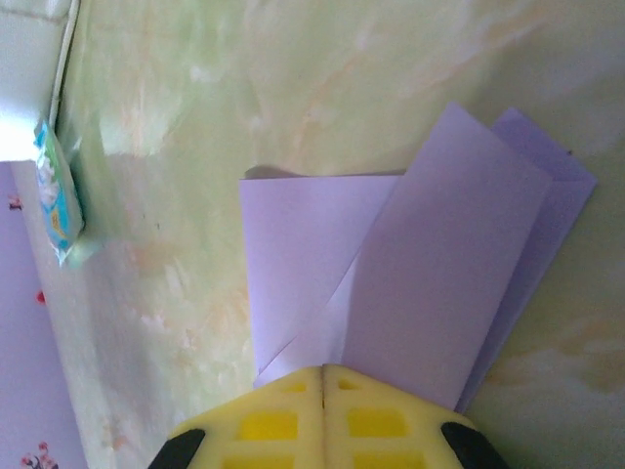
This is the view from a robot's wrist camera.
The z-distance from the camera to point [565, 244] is 2 in.
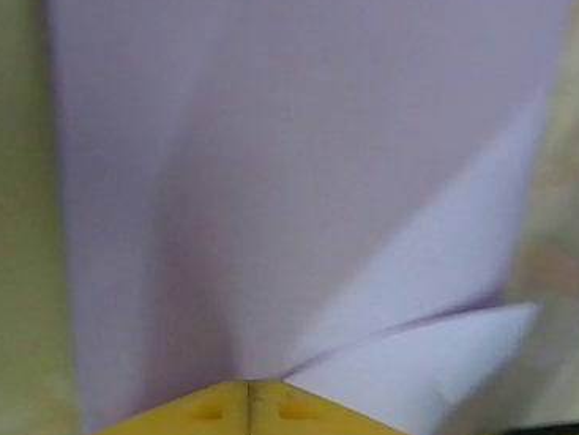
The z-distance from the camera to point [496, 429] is 7 in.
